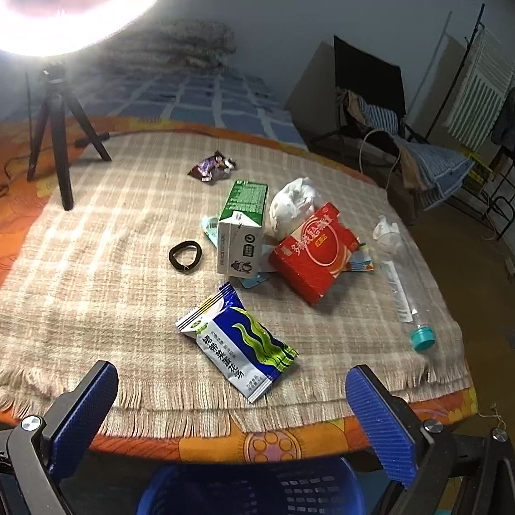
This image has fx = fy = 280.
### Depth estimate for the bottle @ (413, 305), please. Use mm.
366 mm.

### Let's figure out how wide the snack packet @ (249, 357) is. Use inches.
2.2 in.

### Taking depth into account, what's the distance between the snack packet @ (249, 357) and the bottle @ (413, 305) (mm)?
293 mm.

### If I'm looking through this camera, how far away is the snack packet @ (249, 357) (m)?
0.250 m.

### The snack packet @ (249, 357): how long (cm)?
10.0 cm.

